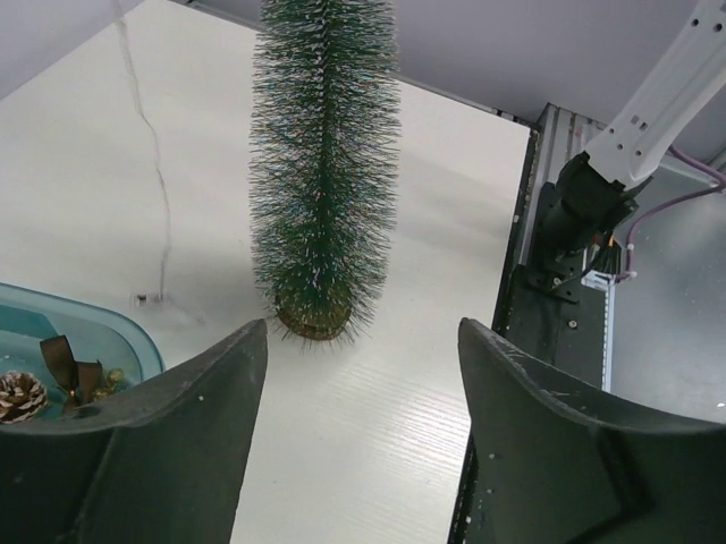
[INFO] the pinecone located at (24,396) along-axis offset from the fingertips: 3.0in
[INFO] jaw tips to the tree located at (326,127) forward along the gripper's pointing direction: 7.8in
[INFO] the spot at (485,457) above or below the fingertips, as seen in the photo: below
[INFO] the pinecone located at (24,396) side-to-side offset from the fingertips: left: 11.3in
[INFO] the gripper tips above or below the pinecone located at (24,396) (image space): above
